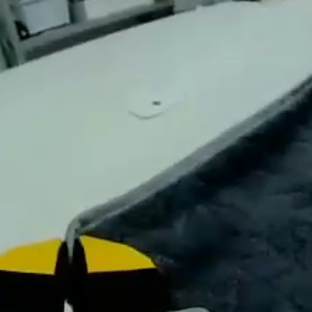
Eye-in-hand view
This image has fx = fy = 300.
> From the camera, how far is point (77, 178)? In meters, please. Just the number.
0.254
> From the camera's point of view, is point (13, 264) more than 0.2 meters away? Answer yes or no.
no
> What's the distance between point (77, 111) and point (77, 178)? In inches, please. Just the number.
6.4
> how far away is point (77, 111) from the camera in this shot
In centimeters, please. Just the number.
39.0
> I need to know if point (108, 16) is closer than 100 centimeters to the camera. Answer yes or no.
no
